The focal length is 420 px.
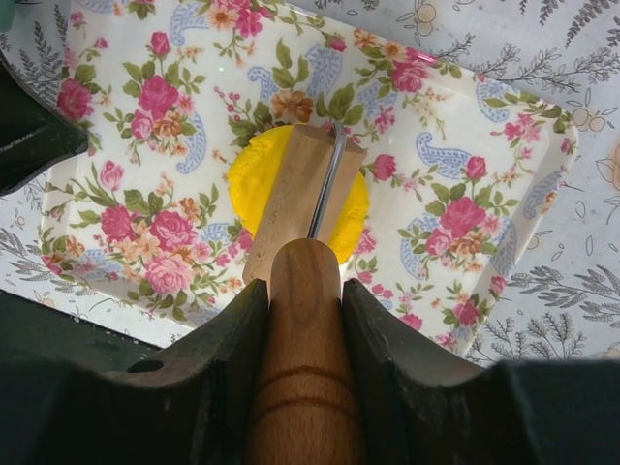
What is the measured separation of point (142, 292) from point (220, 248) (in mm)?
68

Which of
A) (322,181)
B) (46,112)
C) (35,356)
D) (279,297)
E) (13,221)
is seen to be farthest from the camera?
(35,356)

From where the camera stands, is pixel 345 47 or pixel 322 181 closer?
pixel 322 181

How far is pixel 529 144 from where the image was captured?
0.243 meters

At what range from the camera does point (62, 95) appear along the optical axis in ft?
0.839

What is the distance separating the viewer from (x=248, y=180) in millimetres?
245

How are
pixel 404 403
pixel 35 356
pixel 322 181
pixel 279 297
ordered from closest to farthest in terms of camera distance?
pixel 404 403 → pixel 279 297 → pixel 322 181 → pixel 35 356

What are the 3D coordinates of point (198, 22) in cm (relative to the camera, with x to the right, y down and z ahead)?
(-6.6, -12.4, 24.7)

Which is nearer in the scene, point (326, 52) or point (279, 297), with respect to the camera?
point (279, 297)

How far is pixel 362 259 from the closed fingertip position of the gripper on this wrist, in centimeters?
13.0

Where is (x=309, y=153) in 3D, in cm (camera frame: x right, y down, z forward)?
(0.0, -3.9, 20.6)

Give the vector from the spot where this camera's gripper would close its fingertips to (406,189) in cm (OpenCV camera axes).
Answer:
(6.1, -4.6, 10.9)

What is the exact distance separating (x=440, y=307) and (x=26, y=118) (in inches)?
10.62

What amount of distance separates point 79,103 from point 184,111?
0.068 metres

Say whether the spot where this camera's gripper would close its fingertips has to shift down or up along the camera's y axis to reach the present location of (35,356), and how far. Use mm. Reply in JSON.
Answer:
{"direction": "down", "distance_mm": 81}

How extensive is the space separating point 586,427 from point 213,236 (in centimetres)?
26.7

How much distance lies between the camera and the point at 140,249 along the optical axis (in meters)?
0.293

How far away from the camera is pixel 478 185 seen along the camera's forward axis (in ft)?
0.830

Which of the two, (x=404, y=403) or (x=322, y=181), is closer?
(x=404, y=403)

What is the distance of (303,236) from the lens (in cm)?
21.1

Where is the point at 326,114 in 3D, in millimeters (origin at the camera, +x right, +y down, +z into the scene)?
(10, -70, 251)

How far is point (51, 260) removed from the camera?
0.291 meters

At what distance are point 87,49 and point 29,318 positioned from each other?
21.0cm

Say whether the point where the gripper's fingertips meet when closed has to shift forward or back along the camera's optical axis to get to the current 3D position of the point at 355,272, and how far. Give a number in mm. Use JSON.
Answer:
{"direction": "forward", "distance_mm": 129}

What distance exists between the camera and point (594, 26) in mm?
225

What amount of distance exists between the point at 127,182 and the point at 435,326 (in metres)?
0.229

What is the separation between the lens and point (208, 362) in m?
0.076
